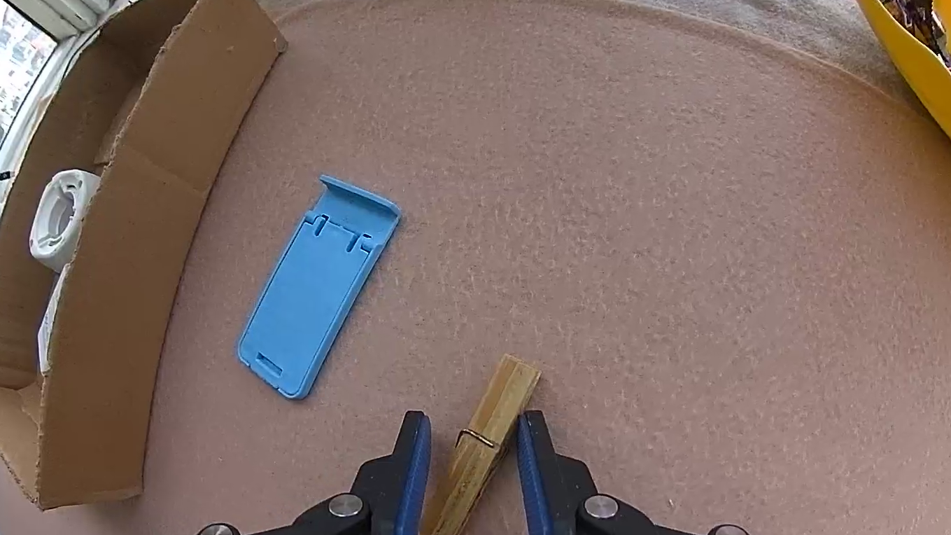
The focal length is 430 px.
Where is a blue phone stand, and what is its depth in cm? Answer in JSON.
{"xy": [316, 288], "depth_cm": 14.5}
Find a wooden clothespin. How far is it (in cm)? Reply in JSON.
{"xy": [481, 445], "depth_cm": 11.6}
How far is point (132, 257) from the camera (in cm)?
13.3
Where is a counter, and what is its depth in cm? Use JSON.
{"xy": [610, 176], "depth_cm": 13.6}
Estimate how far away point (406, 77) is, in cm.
16.2
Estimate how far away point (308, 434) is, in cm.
14.0
